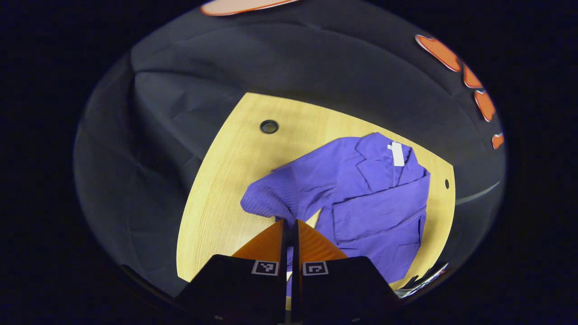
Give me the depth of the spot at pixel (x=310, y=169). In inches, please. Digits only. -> 15.1
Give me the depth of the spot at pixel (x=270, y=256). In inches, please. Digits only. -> 3.0
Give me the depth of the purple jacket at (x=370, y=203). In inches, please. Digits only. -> 13.1
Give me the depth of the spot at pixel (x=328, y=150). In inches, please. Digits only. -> 15.9
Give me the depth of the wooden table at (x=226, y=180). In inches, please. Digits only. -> 13.6
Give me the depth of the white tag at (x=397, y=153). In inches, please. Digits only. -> 16.3
